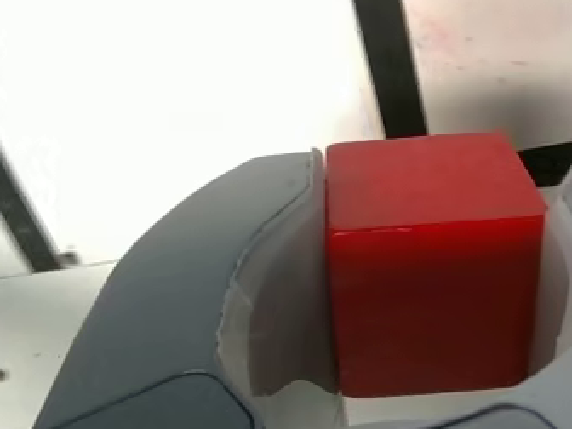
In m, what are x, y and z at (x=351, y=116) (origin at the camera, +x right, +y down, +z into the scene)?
(0.027, -0.039, 0.266)

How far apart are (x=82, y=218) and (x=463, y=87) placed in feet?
0.599

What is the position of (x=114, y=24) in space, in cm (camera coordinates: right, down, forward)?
(-6.7, -7.5, 26.6)

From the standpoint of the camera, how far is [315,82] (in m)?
0.262

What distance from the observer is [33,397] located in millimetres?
388

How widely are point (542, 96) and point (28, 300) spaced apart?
0.876ft

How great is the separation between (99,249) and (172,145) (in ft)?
0.234

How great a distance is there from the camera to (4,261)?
0.339 meters

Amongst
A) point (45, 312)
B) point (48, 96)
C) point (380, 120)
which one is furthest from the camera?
point (45, 312)

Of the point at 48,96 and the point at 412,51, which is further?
the point at 48,96

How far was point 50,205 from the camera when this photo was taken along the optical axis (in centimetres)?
31.6

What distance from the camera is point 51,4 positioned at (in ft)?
0.875

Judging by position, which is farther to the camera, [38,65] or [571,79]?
[38,65]

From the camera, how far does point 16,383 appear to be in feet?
1.264

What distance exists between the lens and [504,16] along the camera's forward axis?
9.28 inches

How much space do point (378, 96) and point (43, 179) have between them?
15.8cm

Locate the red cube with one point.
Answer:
(431, 261)

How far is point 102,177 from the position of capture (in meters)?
0.303
